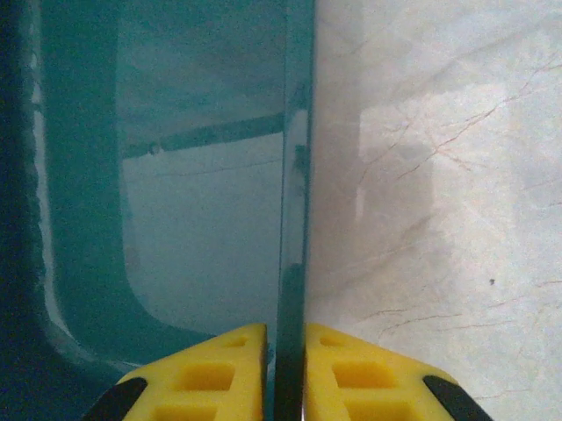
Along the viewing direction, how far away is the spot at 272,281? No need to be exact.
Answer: 6 inches
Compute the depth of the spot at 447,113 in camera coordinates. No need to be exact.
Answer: 5 inches
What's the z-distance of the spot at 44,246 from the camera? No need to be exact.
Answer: 7 inches
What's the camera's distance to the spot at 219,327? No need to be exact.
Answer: 6 inches
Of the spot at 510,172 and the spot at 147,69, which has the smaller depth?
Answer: the spot at 510,172
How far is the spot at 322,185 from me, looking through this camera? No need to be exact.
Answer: 5 inches
